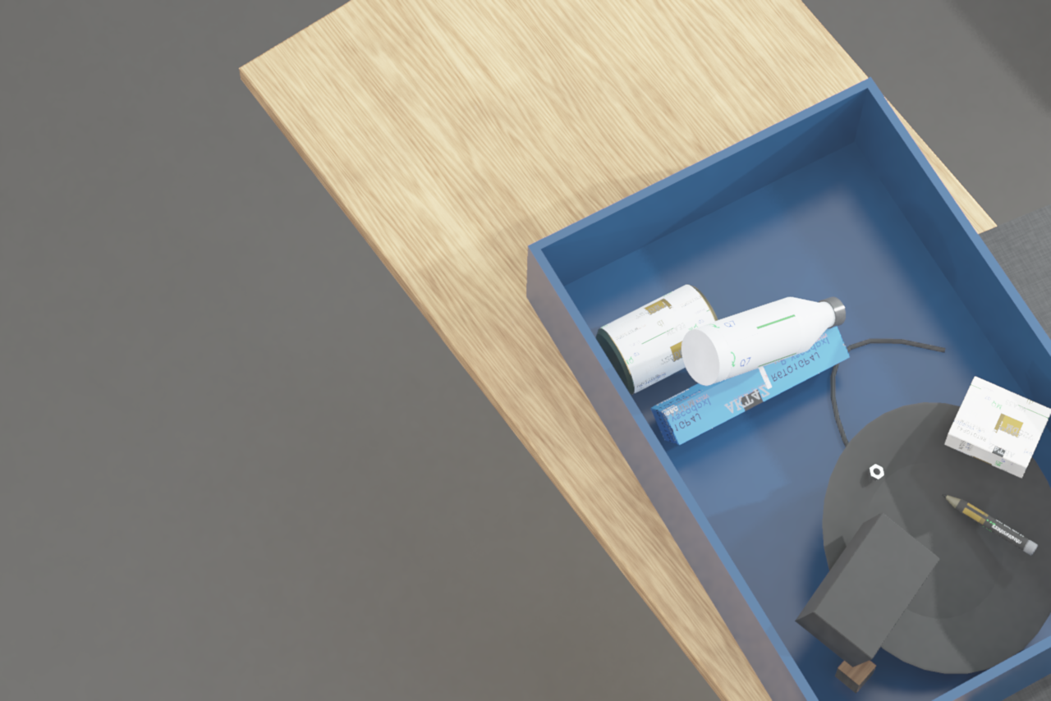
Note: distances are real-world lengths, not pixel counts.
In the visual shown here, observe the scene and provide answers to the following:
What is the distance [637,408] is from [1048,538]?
17.09 inches

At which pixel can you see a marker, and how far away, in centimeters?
(992, 524), 286.7 centimeters

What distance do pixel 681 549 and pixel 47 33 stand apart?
1574mm

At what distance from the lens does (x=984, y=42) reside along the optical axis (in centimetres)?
408.7

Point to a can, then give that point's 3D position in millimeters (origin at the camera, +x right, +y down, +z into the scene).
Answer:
(654, 336), at (128, -13, 2910)

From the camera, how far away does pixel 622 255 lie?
3024 mm

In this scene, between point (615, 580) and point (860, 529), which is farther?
point (615, 580)

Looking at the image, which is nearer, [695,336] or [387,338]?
[695,336]

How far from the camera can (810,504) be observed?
9.575 ft

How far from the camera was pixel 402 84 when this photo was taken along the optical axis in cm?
311.3

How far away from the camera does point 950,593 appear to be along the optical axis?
2.861 m

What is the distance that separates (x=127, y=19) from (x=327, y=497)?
77.3 cm

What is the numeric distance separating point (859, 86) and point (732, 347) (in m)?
0.342

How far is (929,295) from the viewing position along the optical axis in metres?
3.014

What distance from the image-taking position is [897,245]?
119.56 inches

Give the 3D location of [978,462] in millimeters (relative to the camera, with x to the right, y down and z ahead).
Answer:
(449, 111, 2899)

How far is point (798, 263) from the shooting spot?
3.026 meters

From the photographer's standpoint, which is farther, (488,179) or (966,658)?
(488,179)

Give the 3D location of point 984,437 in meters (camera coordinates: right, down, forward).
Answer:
(0.446, 0.084, 2.846)
